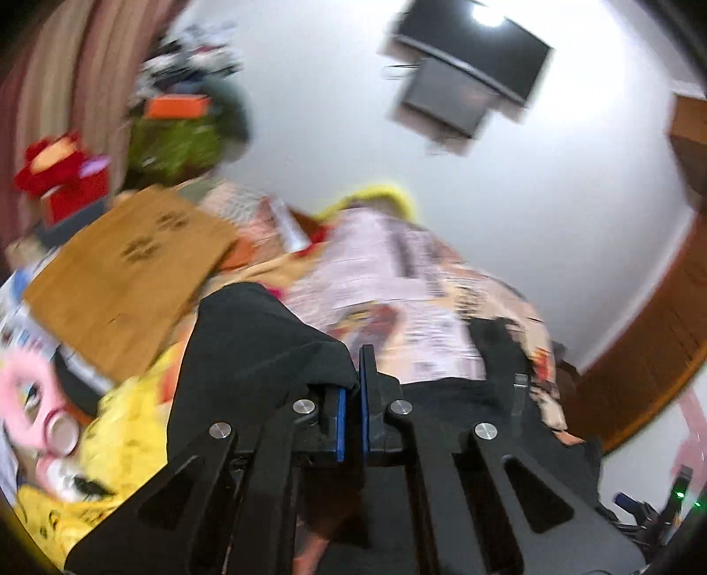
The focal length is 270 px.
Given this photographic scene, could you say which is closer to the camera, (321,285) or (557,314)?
(321,285)

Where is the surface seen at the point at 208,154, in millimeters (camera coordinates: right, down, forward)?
(-787, -701, 1191)

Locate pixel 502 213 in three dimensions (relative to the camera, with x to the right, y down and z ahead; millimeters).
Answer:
(799, -381, 1274)

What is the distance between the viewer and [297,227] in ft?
2.839

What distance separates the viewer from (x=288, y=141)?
1.294m

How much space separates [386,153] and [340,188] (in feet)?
1.019

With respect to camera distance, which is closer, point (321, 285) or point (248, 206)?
point (321, 285)

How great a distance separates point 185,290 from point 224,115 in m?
1.117

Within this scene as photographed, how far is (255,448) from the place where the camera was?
0.203 feet

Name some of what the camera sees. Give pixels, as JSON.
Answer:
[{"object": "black sleeve", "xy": [261, 350]}, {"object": "pink toy", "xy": [31, 398]}]

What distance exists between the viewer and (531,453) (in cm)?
33.3

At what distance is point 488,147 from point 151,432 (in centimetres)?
152.1

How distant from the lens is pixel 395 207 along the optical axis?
4.488ft

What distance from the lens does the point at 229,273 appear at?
0.653 m

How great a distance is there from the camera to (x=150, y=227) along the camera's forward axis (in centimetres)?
49.1

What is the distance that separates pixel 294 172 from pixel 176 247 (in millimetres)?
1033

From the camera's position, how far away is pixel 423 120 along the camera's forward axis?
111.8 cm

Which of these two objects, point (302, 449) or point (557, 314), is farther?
point (557, 314)
